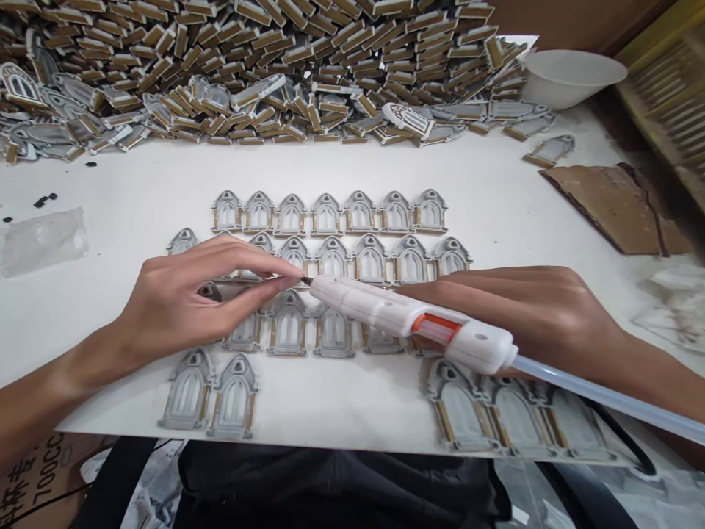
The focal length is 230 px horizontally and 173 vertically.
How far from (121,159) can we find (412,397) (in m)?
0.50

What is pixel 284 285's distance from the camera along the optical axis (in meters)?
0.17

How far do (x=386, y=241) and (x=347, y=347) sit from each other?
0.474 feet

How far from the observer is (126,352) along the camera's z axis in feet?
0.39

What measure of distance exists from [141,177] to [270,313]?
29.9 centimetres

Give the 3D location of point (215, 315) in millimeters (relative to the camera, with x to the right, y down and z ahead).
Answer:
(-91, 46, 139)

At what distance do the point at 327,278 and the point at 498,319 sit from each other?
98mm

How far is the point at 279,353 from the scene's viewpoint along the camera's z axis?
0.19m

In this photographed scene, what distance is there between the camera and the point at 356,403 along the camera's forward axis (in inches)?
7.74

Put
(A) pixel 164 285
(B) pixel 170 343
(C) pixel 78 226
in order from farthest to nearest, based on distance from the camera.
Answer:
1. (C) pixel 78 226
2. (B) pixel 170 343
3. (A) pixel 164 285

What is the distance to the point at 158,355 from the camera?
132 mm

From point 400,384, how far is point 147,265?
0.752 feet

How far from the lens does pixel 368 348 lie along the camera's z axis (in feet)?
0.68

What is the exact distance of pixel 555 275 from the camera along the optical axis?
16.9 centimetres

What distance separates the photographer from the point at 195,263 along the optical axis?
0.12 metres

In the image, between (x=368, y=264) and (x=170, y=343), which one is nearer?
(x=170, y=343)

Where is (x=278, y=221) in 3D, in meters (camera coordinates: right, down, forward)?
(-0.084, -0.066, 0.250)

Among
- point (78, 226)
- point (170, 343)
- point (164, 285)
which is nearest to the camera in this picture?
point (164, 285)

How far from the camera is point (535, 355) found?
151mm

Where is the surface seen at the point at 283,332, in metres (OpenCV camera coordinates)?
(-0.064, 0.084, 0.205)

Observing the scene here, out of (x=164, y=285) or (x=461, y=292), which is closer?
(x=164, y=285)

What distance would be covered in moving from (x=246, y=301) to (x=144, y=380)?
0.480ft
